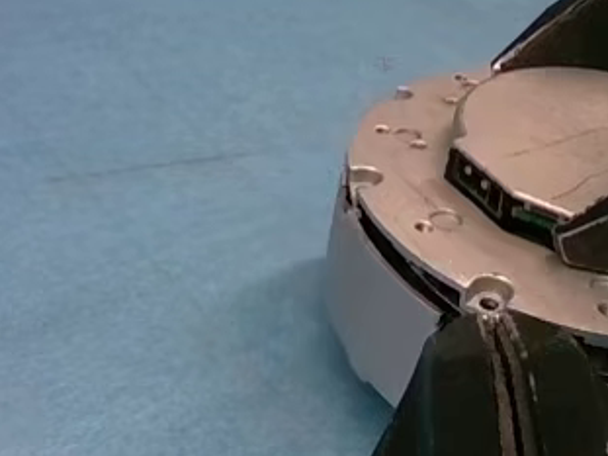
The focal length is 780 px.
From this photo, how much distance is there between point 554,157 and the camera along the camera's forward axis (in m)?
0.121

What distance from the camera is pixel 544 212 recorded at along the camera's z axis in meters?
0.111

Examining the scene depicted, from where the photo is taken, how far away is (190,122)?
0.728 feet

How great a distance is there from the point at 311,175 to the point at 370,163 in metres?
0.078

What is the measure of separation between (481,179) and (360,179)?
2.2 cm

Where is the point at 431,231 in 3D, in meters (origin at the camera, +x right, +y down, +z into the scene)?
(0.020, 0.001, 0.117)

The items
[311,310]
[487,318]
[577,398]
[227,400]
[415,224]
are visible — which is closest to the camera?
[577,398]

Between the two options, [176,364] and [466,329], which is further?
[176,364]

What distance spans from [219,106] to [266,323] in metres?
0.089

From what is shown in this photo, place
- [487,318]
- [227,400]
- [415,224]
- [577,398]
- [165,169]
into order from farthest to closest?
1. [165,169]
2. [227,400]
3. [415,224]
4. [487,318]
5. [577,398]

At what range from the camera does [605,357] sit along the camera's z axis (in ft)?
0.333

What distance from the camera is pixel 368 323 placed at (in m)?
0.125

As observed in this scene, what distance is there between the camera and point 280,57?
26.2cm

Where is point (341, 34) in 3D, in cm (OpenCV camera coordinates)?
(1.4, -7.2, 28.6)

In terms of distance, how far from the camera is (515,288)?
0.105 m

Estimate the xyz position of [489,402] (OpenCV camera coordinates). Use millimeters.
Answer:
(19, 17, 74)

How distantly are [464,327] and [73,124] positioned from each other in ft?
0.489

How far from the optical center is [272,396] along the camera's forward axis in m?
0.147

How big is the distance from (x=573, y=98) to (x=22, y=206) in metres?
0.123

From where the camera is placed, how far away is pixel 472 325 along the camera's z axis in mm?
93

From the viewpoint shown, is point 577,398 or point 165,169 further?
point 165,169

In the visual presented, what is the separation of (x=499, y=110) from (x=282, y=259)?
0.067m

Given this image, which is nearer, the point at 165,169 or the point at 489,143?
the point at 489,143
